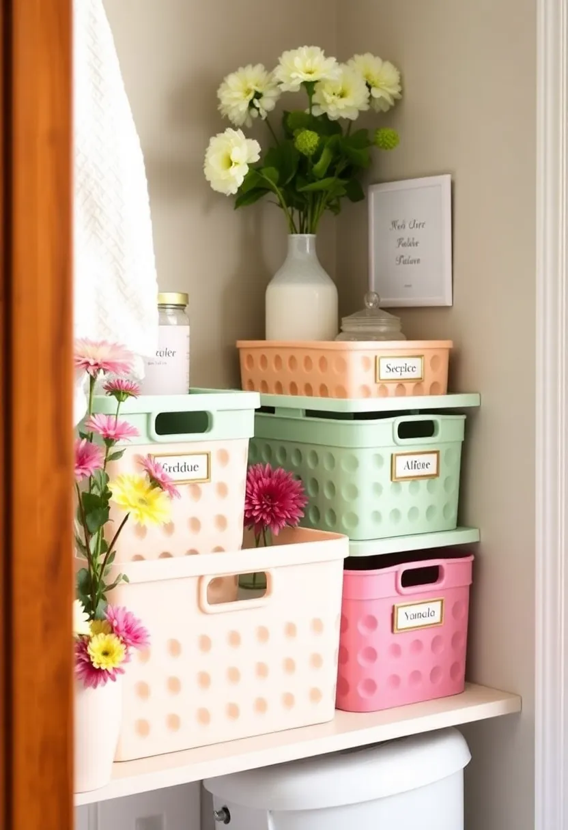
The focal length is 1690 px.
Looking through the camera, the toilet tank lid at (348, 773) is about 248.0 cm away.
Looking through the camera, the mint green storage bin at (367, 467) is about 259.1 cm away.
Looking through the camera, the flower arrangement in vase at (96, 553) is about 225.6 cm away.
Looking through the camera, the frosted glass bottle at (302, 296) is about 278.6 cm away.
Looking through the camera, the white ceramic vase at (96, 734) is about 221.4 cm away.
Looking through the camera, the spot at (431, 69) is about 275.5 cm away.
